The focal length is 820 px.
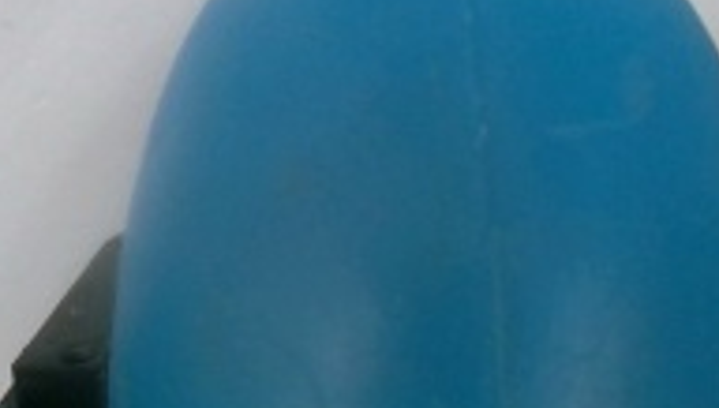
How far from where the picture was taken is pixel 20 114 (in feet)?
0.663

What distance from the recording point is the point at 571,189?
0.071m

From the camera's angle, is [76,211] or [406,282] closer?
[406,282]

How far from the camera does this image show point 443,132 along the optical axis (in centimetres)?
7.2

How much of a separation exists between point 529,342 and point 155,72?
0.512ft

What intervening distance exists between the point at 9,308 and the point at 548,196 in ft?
0.609

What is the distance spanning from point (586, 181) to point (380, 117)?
0.061 feet

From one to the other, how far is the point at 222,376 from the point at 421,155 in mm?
25

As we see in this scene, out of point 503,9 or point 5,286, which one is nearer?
point 503,9

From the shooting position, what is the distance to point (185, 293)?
0.071 metres

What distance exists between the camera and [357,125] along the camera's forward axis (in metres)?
0.073

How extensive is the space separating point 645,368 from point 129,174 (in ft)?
0.539

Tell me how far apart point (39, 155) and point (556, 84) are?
6.46 inches

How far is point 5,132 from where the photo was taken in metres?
0.203

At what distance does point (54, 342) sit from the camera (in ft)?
0.269

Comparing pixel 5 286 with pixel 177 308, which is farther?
pixel 5 286

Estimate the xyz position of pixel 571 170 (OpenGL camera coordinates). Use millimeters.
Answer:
(18, 3, -71)

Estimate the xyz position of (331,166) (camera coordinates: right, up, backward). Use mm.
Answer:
(-3, 3, -71)

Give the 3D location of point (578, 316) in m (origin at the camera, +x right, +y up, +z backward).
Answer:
(0.018, -0.009, -0.067)

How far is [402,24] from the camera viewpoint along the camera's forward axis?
0.077 meters

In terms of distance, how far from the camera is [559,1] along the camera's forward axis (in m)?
0.080
